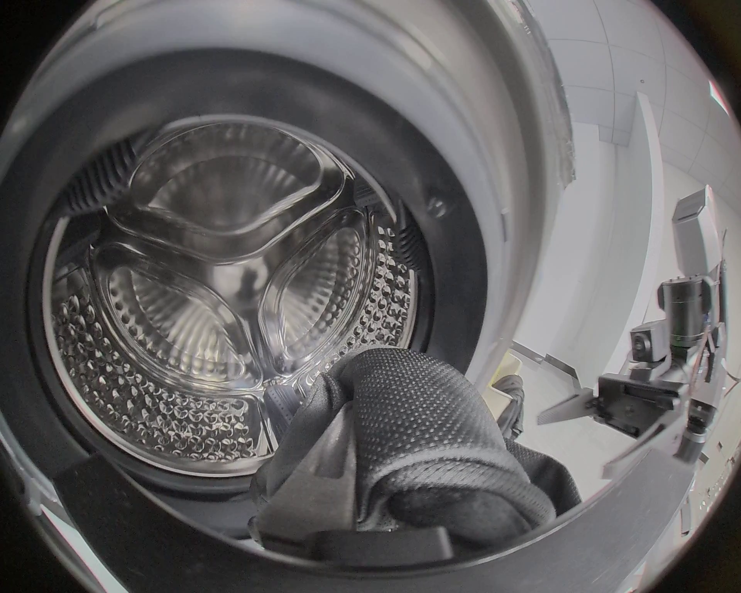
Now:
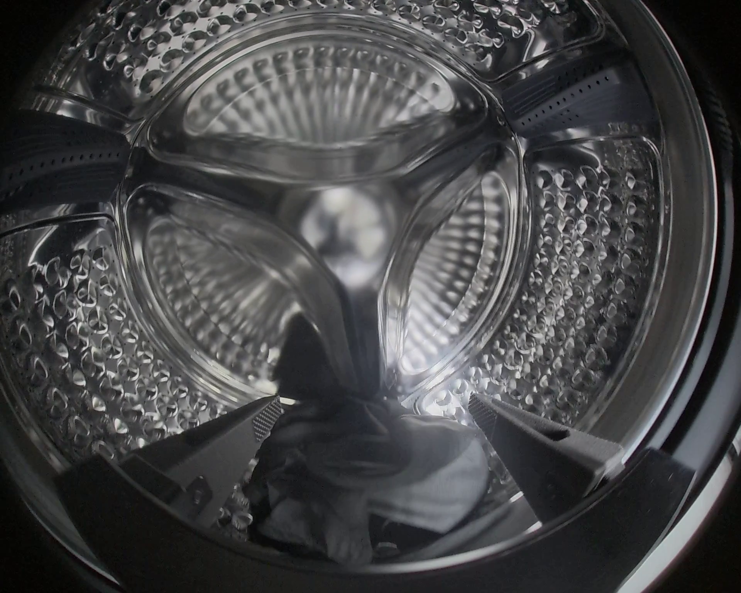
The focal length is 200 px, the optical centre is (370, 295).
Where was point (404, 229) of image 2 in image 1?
[276, 276]
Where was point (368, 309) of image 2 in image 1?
[258, 321]
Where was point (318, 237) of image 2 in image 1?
[226, 283]
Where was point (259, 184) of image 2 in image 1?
[190, 252]
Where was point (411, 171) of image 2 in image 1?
[280, 241]
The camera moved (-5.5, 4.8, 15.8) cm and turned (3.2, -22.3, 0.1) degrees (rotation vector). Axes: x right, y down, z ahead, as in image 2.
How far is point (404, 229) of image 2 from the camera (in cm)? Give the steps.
Same point in image 1: (276, 276)
Lens distortion: small
Corrected for the turn = (276, 276) rotated by (-3.2, 22.3, -0.1) degrees = (360, 289)
Parallax in y = 289 - 229 = 60 px
Pixels from centre = 289 - 295 = -6 px
Depth = (focal length * move down - pixels from centre * move ahead) / parallax = (200 * 4.8 - (-6) * 15.8) / 60 = (960 - (-94.8)) / 60 = 1054.8 / 60 = 17.6 cm
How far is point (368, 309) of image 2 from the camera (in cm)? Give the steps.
Same point in image 1: (258, 321)
Lens distortion: too large to triangulate
Estimated depth ~ 19.8 cm
